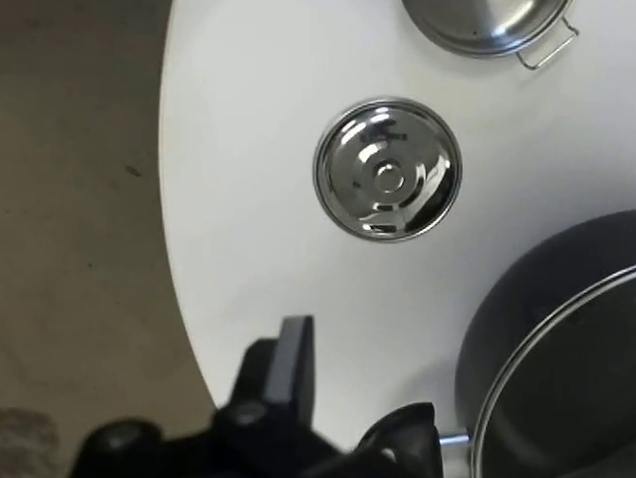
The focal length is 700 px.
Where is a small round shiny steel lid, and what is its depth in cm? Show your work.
Location: (385, 154)
Edges: (314, 169), (461, 169)
Apparent size = 461 - 314 = 147 px
Physical size ≈ 9.5 cm
Depth = focal length × physical size / apparent size = 700 × 9.5 / 147 = 45.2 cm
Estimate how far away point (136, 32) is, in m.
1.148
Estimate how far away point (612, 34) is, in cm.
41.9
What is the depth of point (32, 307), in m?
1.339
